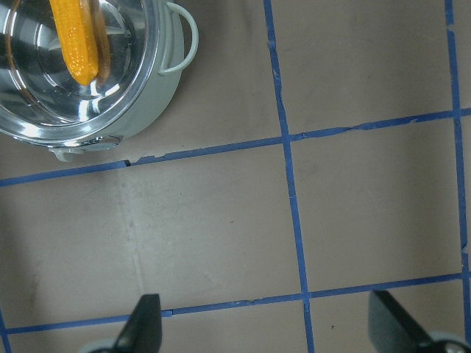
up-down alignment to the corn at (72, 16), tool frame: Up: 0.22 metres
the corn at (72, 16) side relative to gripper (left/right): Left
the corn at (72, 16) along-axis distance ahead of gripper: 0.25 metres
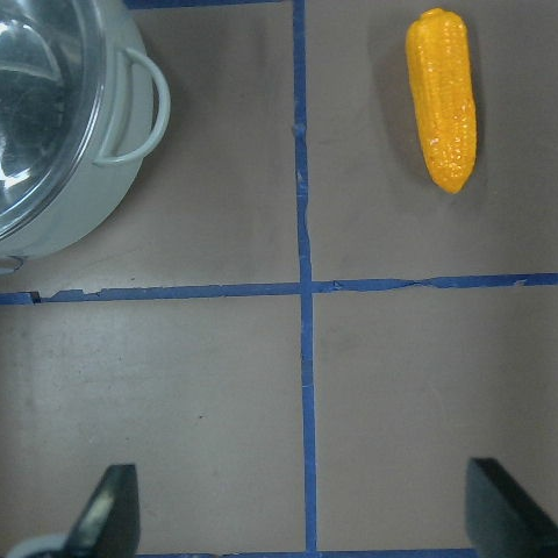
up-down alignment to the corn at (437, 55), tool frame: Up: 0.20 metres
the corn side relative to gripper (left/right): Right
the corn along-axis distance ahead of gripper: 0.26 metres
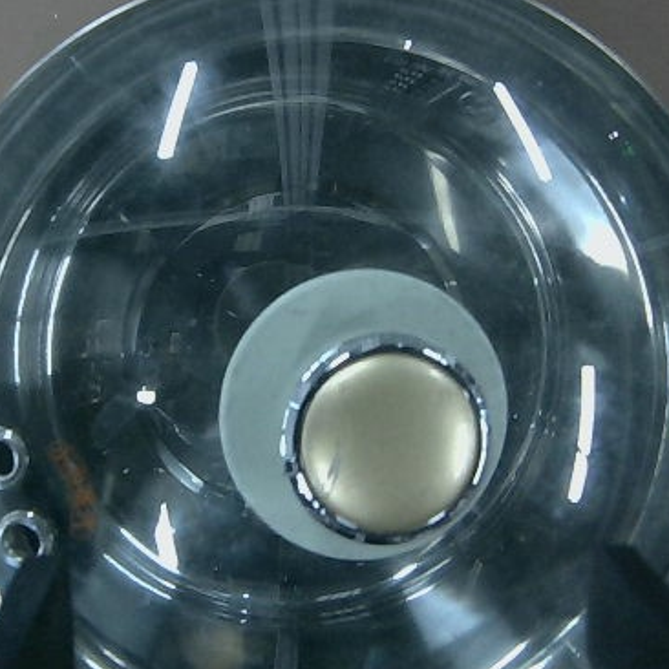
up-down alignment to the pot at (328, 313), tool frame: Up: 0.04 metres
the pot along-axis distance ahead of gripper: 0.03 metres
